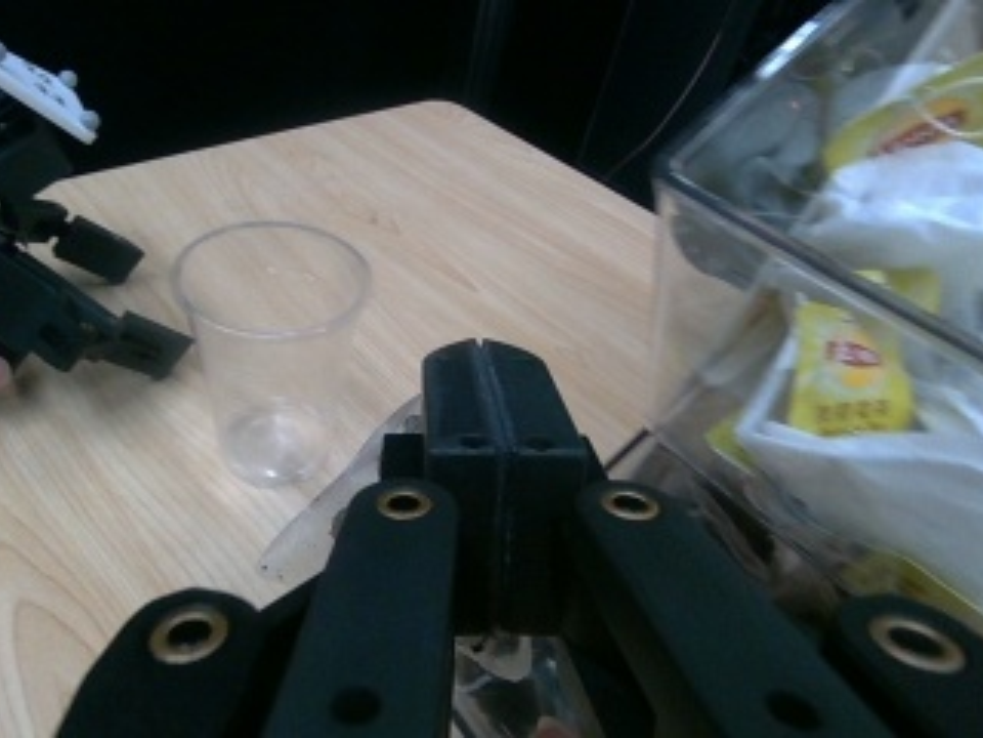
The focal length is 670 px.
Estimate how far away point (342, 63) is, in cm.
151.6
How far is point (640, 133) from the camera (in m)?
1.489
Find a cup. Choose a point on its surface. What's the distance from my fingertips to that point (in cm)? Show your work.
Where the fingertips would meet: pixel (463, 407), depth ≈ 11.2 cm
Cup: pixel (268, 278), depth ≈ 27.5 cm
Ahead = object depth - fingertip depth = 27.5 - 11.2 = 16.3 cm
Right of the fingertips ≈ -6.7 cm
Down from the fingertips ≈ -4.3 cm
Total distance = √(ahead² + right² + down²) = √(16.3² + (-6.7)² + (-4.3)²) = 18.1 cm
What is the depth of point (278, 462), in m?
0.272
